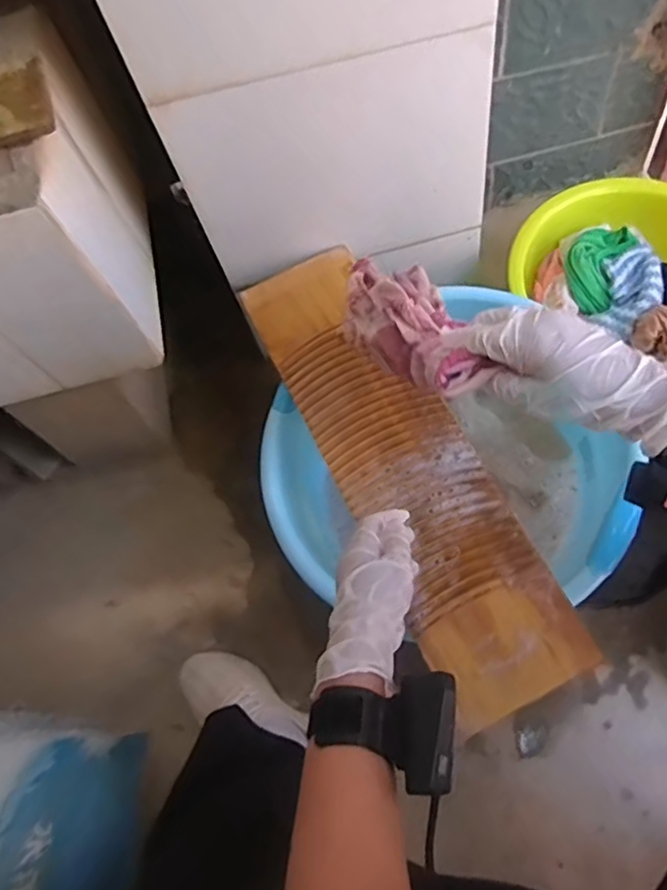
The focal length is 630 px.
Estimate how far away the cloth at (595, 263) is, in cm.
90.9
